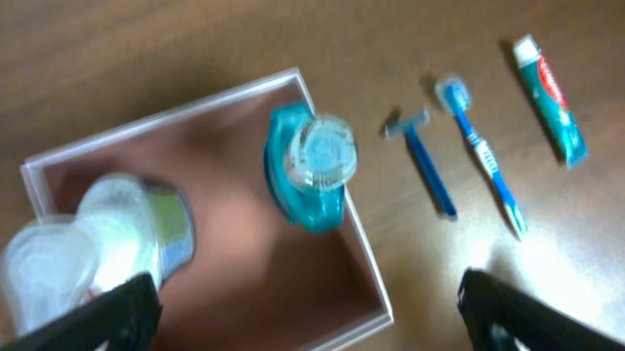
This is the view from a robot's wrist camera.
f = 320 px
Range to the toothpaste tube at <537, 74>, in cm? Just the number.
34
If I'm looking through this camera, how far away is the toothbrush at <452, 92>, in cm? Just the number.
32
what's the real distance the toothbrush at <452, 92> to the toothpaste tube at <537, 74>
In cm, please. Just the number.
10
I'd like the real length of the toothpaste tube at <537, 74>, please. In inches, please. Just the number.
6
